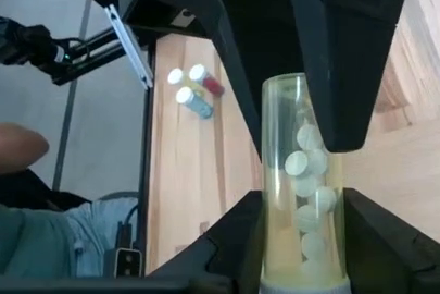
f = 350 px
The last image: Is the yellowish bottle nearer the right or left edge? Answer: right
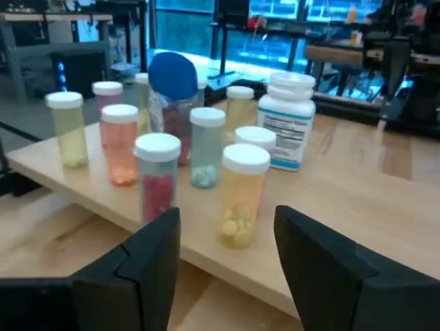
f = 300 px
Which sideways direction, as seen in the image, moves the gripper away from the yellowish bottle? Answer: right
